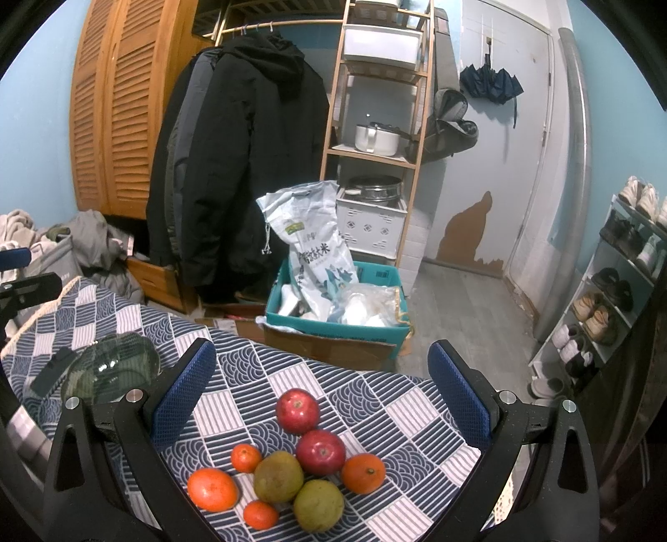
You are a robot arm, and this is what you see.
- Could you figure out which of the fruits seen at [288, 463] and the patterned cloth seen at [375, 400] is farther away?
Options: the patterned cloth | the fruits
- the patterned cloth
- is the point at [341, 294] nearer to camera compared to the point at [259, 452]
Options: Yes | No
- No
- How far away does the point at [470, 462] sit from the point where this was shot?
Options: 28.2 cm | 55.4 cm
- 28.2 cm
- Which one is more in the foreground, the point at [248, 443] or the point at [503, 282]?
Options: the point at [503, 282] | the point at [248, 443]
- the point at [248, 443]
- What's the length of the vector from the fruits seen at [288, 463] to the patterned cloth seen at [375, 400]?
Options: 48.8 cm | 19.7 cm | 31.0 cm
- 19.7 cm
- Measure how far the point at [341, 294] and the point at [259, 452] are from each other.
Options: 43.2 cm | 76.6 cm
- 43.2 cm
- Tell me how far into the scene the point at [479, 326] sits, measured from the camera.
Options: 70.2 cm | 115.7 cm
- 115.7 cm
